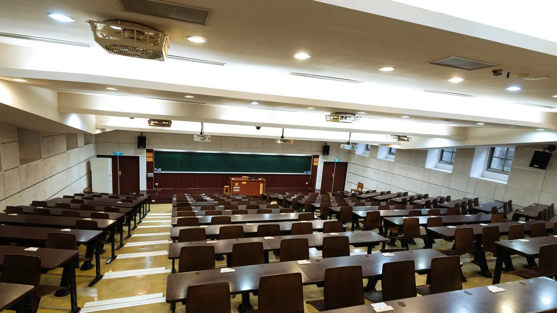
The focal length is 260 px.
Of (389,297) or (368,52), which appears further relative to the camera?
(389,297)

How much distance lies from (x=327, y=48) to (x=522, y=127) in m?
7.73

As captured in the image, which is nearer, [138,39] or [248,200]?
[138,39]

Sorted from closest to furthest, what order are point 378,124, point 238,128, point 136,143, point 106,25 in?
1. point 106,25
2. point 378,124
3. point 238,128
4. point 136,143

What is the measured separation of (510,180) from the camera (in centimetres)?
1035

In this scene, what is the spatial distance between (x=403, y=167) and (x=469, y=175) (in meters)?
3.80

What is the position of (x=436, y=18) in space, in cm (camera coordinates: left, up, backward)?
(-120, 105, -196)

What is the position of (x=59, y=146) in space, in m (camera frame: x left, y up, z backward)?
(8.45, 0.39, -9.94)

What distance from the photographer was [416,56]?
2865 millimetres

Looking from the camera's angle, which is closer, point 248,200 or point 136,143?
point 248,200

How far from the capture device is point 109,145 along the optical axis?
14.9 m

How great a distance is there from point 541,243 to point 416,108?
3667 mm

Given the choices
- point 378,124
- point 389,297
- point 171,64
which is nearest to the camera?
point 389,297

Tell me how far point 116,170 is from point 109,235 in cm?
962

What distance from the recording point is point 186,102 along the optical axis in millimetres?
7766

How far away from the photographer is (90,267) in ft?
17.7

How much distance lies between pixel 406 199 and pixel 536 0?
9.61 metres

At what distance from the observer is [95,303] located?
427 centimetres

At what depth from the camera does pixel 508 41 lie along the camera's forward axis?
2242 millimetres

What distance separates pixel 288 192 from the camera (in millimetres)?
17875

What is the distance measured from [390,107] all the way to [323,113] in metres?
2.93

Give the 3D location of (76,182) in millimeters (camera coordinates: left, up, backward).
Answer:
(9380, -1209, -12000)

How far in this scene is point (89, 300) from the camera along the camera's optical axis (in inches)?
172
